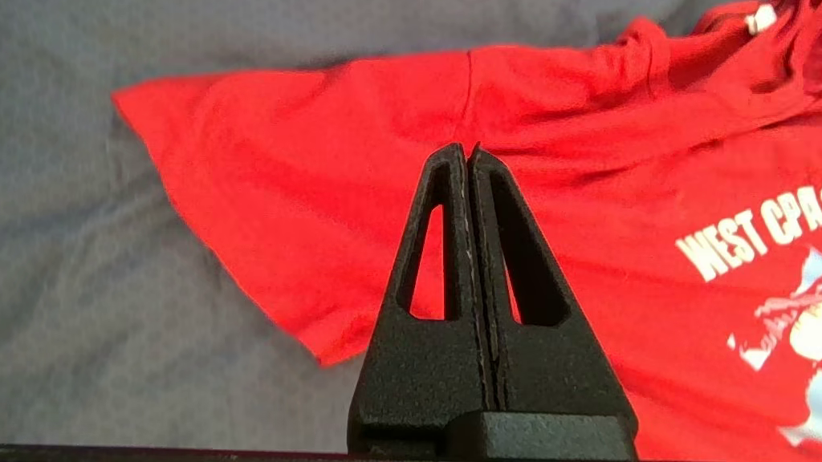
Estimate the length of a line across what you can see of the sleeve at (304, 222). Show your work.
True size ≈ 13.1 cm
Endpoints: (290, 70), (317, 358)
Size in the image = √((317 - 290)² + (358 - 70)²) = 289 px
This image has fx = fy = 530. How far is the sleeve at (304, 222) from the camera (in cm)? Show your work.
Depth = focal length × true size / size in the image = 530 × 13.1 / 289 = 24.0 cm
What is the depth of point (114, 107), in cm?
22.9
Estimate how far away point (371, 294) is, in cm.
23.4
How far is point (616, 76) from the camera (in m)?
0.268
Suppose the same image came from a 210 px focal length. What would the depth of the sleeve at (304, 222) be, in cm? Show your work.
Depth = focal length × true size / size in the image = 210 × 13.1 / 289 = 9.5 cm
